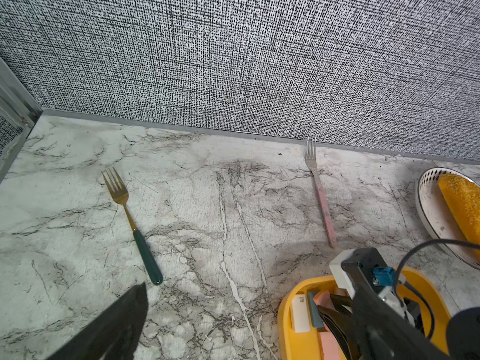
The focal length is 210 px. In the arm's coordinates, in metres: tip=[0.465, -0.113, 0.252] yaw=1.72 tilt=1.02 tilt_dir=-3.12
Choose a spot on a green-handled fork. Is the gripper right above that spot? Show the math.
Green-handled fork: at (116, 186)
Where the gripper would land: (211, 304)
Error right in the image ≈ -0.166 m
Error up in the image ≈ 0.156 m
Image right, in the arm's axes = (cos(yaw), sin(yaw)) = (cos(1.72), sin(1.72)) = (-0.149, 0.989)
Image up, in the arm's axes = (-sin(yaw), cos(yaw)) = (-0.989, -0.149)
Move = error right × image right + error up × image up = -0.166 × (-0.149, 0.989) + 0.156 × (-0.989, -0.149) = (-0.130, -0.187) m
New position = tip + move = (0.465, -0.113) + (-0.130, -0.187) = (0.335, -0.300) m
Distance to move = √((-0.130)² + (-0.187)²) = 0.228 m
Lined up (within 0.02 m)? 0.228 ≥ 0.02, so no
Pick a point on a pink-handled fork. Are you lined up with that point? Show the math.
Pink-handled fork: at (310, 150)
Where the gripper would land: (211, 304)
Error right in the image ≈ 0.192 m
Error up in the image ≈ 0.268 m
Image right, in the arm's axes = (cos(yaw), sin(yaw)) = (cos(1.72), sin(1.72)) = (-0.149, 0.989)
Image up, in the arm's axes = (-sin(yaw), cos(yaw)) = (-0.989, -0.149)
Move = error right × image right + error up × image up = 0.192 × (-0.149, 0.989) + 0.268 × (-0.989, -0.149) = (-0.294, 0.150) m
New position = tip + move = (0.465, -0.113) + (-0.294, 0.150) = (0.171, 0.037) m
Distance to move = √((-0.294)² + 0.150²) = 0.330 m
Lined up (within 0.02 m)? 0.330 ≥ 0.02, so no
